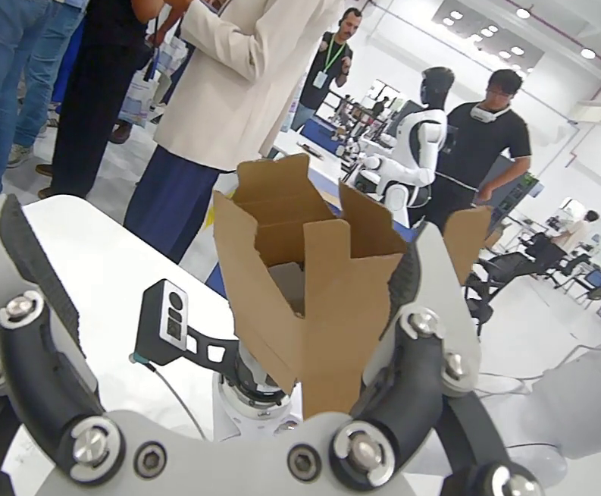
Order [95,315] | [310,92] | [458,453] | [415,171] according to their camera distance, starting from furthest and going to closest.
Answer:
[310,92] → [415,171] → [95,315] → [458,453]

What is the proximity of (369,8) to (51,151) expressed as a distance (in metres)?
6.23

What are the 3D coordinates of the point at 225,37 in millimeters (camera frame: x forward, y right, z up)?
(792, -169, 496)

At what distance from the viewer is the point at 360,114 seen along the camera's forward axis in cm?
438.9

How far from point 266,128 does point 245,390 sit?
2.760 feet

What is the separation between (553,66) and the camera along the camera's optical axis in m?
6.08

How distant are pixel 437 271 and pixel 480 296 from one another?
3.43 m

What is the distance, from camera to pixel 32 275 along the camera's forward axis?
0.08 metres

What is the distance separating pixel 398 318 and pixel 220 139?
0.94 metres

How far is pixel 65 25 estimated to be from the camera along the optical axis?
1300 millimetres

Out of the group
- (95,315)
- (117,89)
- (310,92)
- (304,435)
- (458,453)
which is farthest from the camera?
(310,92)

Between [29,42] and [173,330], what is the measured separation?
47.23 inches

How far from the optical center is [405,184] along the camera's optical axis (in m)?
2.44

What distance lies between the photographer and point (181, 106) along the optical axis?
3.007ft

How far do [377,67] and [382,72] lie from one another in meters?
0.14

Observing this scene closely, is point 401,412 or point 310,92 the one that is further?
point 310,92

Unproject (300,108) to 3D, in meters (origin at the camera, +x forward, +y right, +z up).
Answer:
(3.187, 0.013, 1.240)

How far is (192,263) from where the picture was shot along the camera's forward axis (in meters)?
1.91

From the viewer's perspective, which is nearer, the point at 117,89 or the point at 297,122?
the point at 117,89

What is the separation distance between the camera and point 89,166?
1.58m

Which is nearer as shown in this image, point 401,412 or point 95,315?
point 401,412

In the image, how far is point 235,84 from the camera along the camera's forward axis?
881 millimetres

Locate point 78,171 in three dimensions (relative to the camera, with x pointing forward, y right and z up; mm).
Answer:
(1558, -1064, 360)
